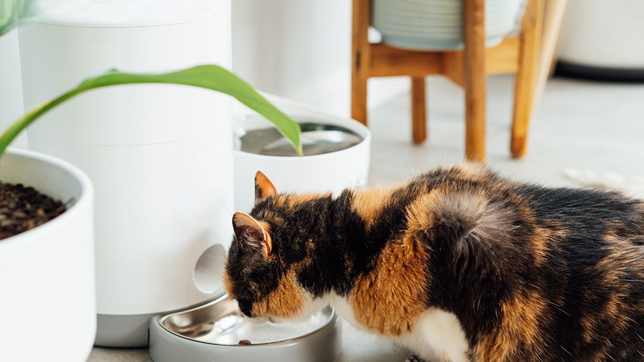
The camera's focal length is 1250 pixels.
Q1. How far is the stainless steel food bowl located at (241, 346) from where the picture was taken? Roughly is fine.
A1. Around 103 cm.

Q2. Which one is more distant from the lens: the spot at (632, 289) or the spot at (11, 344)?
A2. The spot at (632, 289).

Q3. I want to know how far the spot at (49, 353) is from the camera. Roughly is fine.
A3. Around 78 cm.

Q4. For this image, is the spot at (199, 211) less than 200 cm away from the camera? (yes/no)
A4. Yes.

Q5. Determine the distance from the spot at (11, 344) to the stainless steel food bowl located at (241, 346). Roughly is fine.
A5. Around 29 cm.

Q6. what's the real distance the spot at (199, 211) to the spot at (49, 353)
Roughly is fine.
A6. Around 31 cm.

